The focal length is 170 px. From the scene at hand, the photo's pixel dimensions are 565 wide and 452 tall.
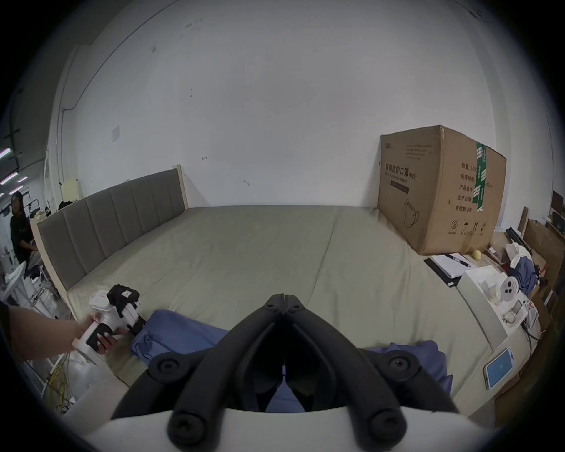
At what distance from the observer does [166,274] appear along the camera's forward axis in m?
0.489

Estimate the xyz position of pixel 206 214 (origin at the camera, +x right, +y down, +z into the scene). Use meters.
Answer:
(-0.520, -0.081, 1.075)

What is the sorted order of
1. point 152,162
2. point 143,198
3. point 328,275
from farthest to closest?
point 152,162
point 143,198
point 328,275

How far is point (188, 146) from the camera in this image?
1109 mm

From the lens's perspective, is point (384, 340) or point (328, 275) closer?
point (384, 340)

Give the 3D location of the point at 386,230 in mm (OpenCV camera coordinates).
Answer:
(506, 22, 710)

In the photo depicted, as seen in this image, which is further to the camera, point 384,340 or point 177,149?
point 177,149

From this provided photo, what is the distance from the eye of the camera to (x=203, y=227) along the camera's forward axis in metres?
0.867

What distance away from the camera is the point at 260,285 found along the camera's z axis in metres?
0.450

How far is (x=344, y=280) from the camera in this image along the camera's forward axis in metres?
0.443

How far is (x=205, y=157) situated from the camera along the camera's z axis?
1126 mm

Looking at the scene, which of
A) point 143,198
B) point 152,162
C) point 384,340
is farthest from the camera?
point 152,162

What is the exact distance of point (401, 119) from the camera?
0.770m

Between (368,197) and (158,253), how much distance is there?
126.8cm

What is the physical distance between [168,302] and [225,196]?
3.200ft

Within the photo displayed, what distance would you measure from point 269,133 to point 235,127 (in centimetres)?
25.4

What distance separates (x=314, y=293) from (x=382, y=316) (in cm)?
18.6

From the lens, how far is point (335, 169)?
1018 mm

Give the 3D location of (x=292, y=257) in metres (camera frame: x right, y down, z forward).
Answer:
(0.036, 0.106, 0.572)

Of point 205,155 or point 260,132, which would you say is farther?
point 205,155

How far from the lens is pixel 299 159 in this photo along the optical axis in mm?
1033

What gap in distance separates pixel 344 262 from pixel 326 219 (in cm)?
39.3

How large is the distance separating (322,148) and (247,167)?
52.9 cm
